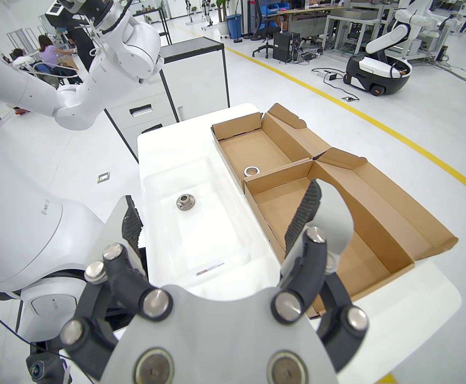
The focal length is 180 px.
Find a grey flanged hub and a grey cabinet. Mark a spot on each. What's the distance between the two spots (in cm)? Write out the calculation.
Grey flanged hub: at (185, 201), depth ≈ 50.7 cm
Grey cabinet: at (189, 72), depth ≈ 98.1 cm
Offset across the image ≈ 68.7 cm
Depth offset = 98.1 - 50.7 = 47.4 cm
Distance = √(offset across the image² + depth offset²) = √(68.7² + 47.4²) = 83.5 cm
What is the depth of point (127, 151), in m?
1.901
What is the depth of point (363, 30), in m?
2.478
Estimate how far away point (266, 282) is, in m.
0.366
